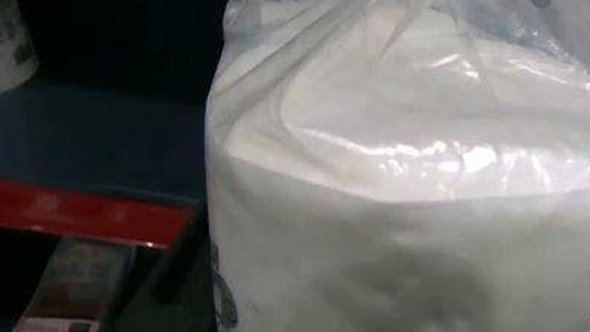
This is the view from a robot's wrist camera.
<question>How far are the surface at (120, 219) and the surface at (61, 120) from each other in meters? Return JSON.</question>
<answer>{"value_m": 0.136}</answer>
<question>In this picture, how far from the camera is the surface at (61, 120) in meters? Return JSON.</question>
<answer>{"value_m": 0.498}</answer>
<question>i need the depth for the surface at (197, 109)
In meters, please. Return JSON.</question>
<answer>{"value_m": 0.538}</answer>
